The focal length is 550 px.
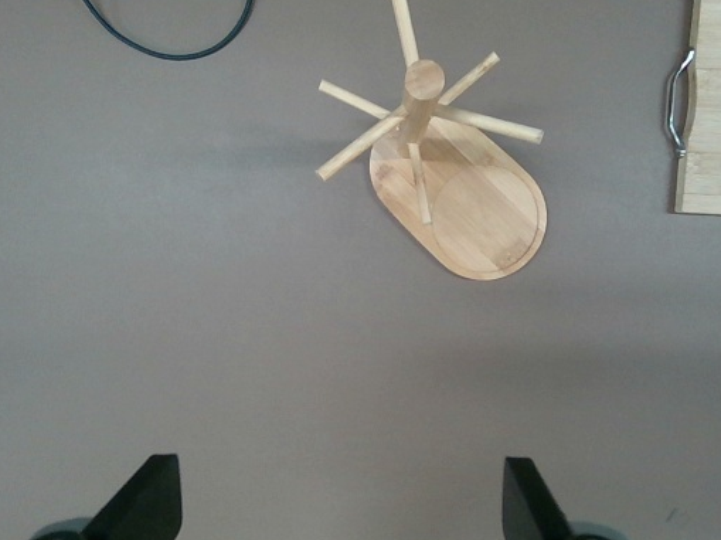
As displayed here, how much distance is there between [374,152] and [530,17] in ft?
0.750

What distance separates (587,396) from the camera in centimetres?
63.3

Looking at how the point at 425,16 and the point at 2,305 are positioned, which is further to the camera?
the point at 2,305

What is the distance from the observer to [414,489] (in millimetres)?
649

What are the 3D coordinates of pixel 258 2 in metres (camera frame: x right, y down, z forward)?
(-0.113, -0.298, 0.618)

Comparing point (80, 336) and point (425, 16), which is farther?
point (80, 336)

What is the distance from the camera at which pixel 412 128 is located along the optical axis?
0.425 m

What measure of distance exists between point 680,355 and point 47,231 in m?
0.751

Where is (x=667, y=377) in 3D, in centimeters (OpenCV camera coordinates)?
(36.1, 12.6, 62.8)

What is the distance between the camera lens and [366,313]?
0.637 meters

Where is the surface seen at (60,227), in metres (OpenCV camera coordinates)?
(-0.348, -0.049, 0.643)

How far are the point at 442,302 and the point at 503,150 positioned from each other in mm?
185

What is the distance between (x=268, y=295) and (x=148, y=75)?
0.282m

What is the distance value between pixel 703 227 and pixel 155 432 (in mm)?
684

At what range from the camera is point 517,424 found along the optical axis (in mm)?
638

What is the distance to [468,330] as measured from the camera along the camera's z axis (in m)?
0.633

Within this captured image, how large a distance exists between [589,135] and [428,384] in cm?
33.9

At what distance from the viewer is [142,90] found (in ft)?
2.063

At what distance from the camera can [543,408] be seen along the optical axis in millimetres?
636

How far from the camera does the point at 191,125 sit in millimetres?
630
